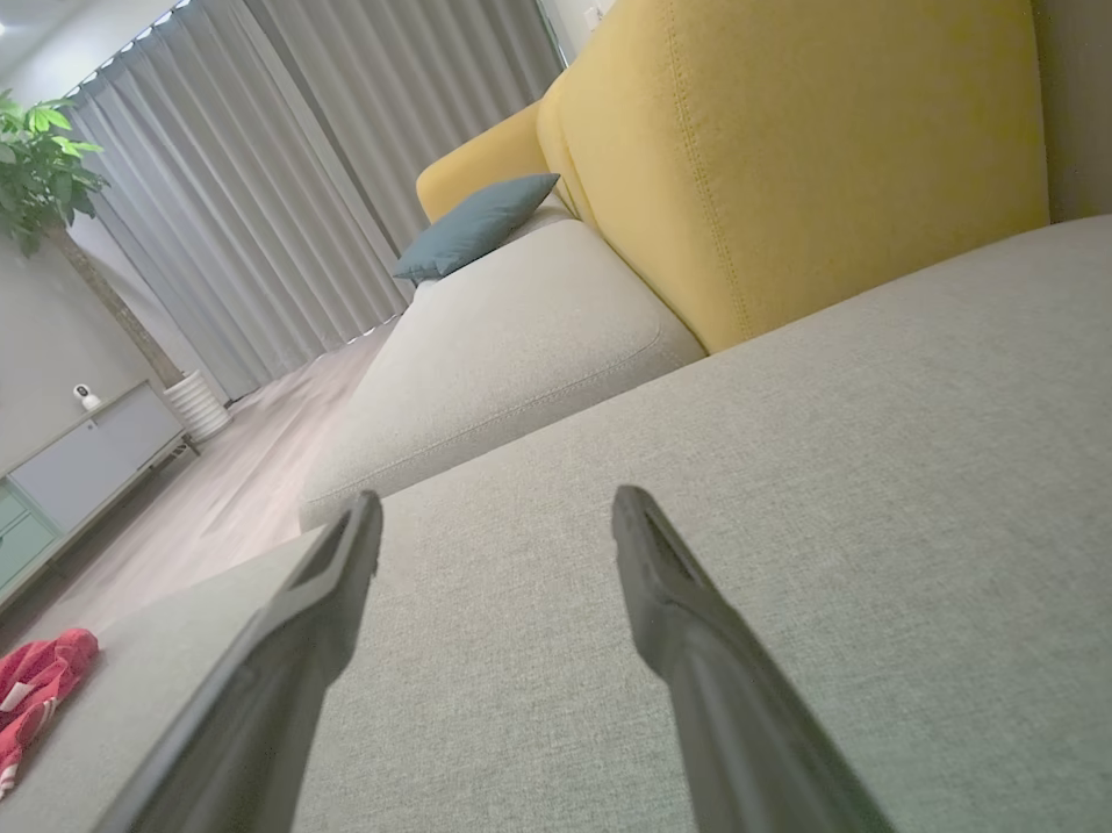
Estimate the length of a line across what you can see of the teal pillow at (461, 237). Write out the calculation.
Physical size: about 52.2 cm
Edges: (407, 279), (543, 174)
Size in pixels = sqrt((543 - 407)^2 + (279 - 174)^2) = 172 px
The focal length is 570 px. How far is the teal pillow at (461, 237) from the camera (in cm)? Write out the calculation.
Depth = focal length * physical size / size in pixels = 570 * 52.2 / 172 = 173.0 cm
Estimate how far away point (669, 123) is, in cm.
50.1
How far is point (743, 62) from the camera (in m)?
0.448
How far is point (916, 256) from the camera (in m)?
0.503
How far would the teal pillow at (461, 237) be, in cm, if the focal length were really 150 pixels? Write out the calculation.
Depth = focal length * physical size / size in pixels = 150 * 52.2 / 172 = 45.5 cm
